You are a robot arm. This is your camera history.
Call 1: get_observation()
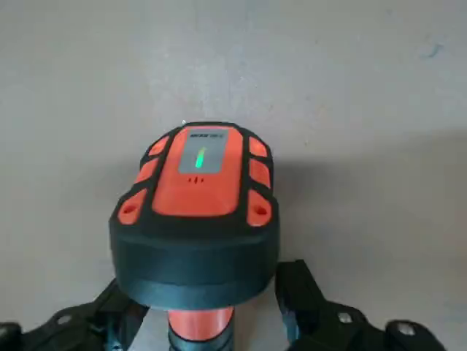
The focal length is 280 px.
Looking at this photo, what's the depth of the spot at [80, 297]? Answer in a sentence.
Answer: Seen from the camera, the spot at [80, 297] lies at a depth of 19.7 centimeters.
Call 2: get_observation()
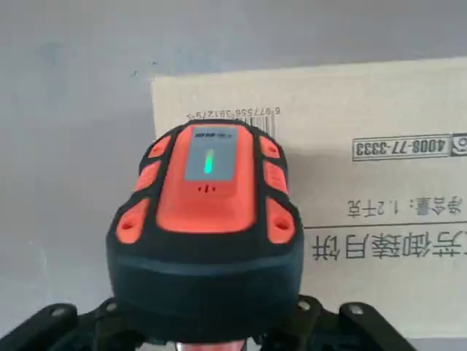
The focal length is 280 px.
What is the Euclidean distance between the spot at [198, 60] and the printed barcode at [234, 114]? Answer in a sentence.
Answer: The spot at [198, 60] and the printed barcode at [234, 114] are 25.4 centimeters apart.
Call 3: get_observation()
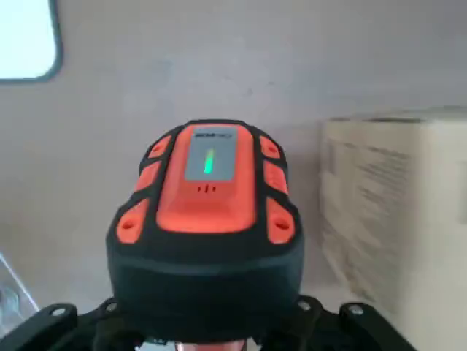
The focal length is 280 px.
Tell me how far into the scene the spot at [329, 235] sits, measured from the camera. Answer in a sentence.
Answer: The spot at [329, 235] sits 38.6 centimeters from the camera.
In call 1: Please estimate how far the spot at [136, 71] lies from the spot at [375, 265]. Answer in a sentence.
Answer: The distance separating the spot at [136, 71] and the spot at [375, 265] is roughly 20.5 centimeters.
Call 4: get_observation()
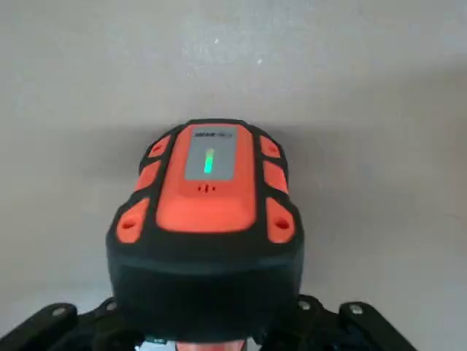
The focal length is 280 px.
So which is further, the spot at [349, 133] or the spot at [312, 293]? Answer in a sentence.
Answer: For the spot at [349, 133] versus the spot at [312, 293], the deeper object is the spot at [312, 293].
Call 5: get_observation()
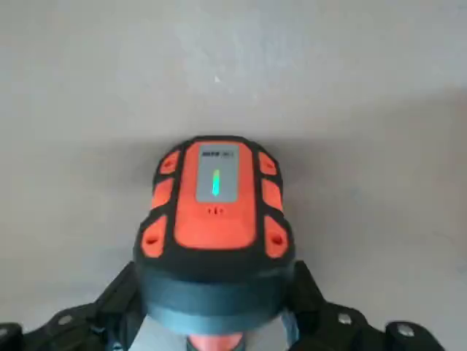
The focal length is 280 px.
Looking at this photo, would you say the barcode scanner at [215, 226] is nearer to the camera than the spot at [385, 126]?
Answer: Yep
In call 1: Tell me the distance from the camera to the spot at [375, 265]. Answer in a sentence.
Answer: The spot at [375, 265] has a depth from the camera of 19.4 centimeters.
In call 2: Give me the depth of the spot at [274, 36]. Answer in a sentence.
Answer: The z-distance from the camera to the spot at [274, 36] is 38.5 centimeters.
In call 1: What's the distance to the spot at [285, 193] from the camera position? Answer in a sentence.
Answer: The estimated depth of the spot at [285, 193] from the camera is 18.7 centimeters.
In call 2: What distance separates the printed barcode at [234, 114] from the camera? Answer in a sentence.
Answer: The printed barcode at [234, 114] sits 18.1 centimeters from the camera.
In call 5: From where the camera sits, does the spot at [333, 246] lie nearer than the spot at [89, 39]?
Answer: Nope
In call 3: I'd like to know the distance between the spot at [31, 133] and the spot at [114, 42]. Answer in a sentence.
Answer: The spot at [114, 42] lies at a distance from the spot at [31, 133] of about 18.4 centimeters.
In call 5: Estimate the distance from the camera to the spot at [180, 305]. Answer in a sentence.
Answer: The z-distance from the camera to the spot at [180, 305] is 9.8 centimeters.
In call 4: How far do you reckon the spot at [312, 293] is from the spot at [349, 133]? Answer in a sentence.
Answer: Measured in 3D, the distance from the spot at [312, 293] to the spot at [349, 133] is 11.4 centimeters.
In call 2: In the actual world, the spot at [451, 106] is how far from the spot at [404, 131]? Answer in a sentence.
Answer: The distance separating the spot at [451, 106] and the spot at [404, 131] is roughly 3.3 centimeters.
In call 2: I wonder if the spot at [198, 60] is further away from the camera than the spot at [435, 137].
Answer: Yep
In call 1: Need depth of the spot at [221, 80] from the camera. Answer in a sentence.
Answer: The range from the camera to the spot at [221, 80] is 17.6 centimeters.
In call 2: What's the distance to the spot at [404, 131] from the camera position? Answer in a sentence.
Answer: The distance from the camera to the spot at [404, 131] comes out to 17.9 centimeters.
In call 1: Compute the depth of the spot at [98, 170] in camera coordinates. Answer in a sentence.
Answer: Measured from the camera, the spot at [98, 170] is 18.4 centimeters away.
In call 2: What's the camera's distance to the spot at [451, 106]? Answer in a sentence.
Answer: The camera is separated from the spot at [451, 106] by 17.7 centimeters.
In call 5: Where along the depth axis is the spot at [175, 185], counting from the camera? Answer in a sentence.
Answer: The spot at [175, 185] sits 13.2 centimeters from the camera.
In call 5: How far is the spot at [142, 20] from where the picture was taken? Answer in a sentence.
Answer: From where the picture was taken, the spot at [142, 20] is about 16.6 centimeters away.
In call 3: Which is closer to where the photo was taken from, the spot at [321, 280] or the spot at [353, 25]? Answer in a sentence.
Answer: Of the spot at [321, 280] and the spot at [353, 25], the lower depth value goes to the spot at [353, 25].
